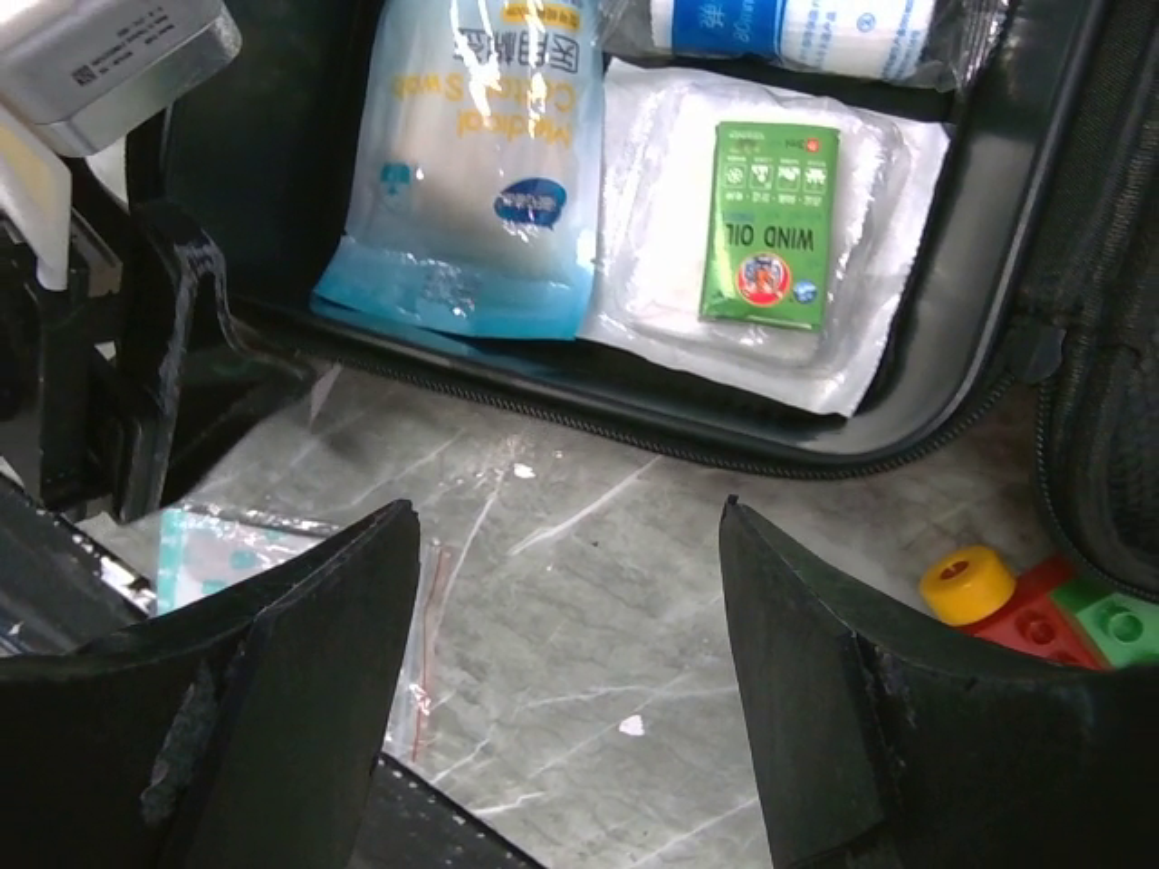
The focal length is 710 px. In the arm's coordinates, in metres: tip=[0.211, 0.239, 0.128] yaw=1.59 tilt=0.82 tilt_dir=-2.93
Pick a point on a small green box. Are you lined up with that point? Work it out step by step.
Small green box: at (766, 276)
Going straight down, the gripper lands at: (645, 459)
Gap right in the picture ≈ 0.041 m
Gap up in the picture ≈ 0.059 m
Picture right, in the arm's axes = (cos(yaw), sin(yaw)) = (cos(1.59), sin(1.59)) = (-0.019, 1.000)
Picture up, in the arm's axes = (-sin(yaw), cos(yaw)) = (-1.000, -0.019)
Move = gap right × picture right + gap up × picture up = 0.041 × (-0.019, 1.000) + 0.059 × (-1.000, -0.019) = (-0.060, 0.040) m
New position = tip + move = (0.211, 0.239) + (-0.060, 0.040) = (0.151, 0.279) m
Distance to move = √((-0.060)² + 0.040²) = 0.072 m
Lined up (within 0.02 m)? 0.072 ≥ 0.02, so no
